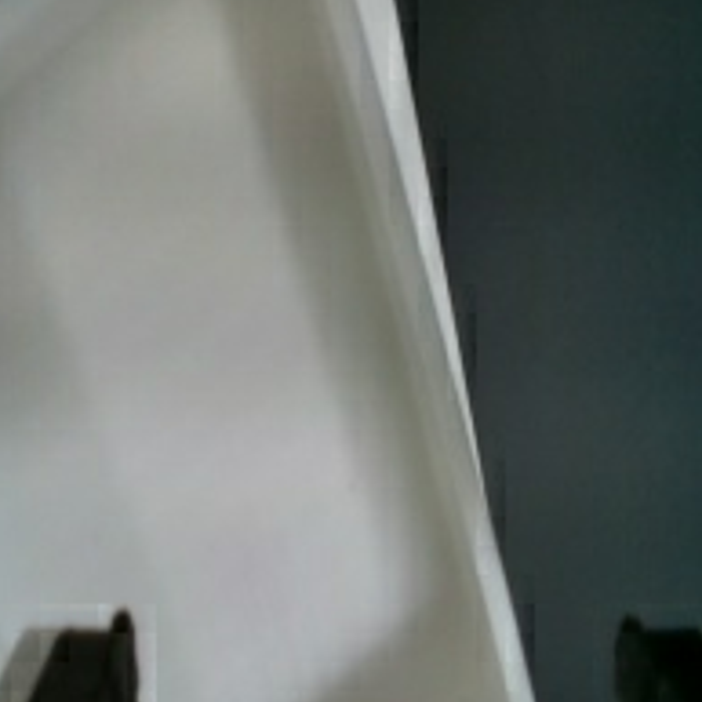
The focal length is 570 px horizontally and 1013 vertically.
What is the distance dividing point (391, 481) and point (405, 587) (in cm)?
1.5

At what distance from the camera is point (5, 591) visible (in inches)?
4.74

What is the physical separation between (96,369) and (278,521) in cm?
4.2

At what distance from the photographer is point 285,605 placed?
13.0 cm

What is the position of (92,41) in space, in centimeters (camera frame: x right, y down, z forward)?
(-5.0, -3.3, 11.0)

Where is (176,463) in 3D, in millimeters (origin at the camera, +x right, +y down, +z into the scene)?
(-37, 14, 122)

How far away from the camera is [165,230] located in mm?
116

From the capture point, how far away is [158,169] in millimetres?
114

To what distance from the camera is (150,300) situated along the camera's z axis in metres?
0.117

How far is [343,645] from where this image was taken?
5.23 inches

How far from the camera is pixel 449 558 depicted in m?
0.135

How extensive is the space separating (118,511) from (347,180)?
63mm

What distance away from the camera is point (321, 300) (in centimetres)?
12.3

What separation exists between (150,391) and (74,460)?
1.8cm

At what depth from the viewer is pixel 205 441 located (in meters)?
0.122

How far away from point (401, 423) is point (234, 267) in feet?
0.137

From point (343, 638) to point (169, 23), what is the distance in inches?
3.28

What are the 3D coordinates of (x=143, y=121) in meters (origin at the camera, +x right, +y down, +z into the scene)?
(-0.041, -0.025, 0.113)
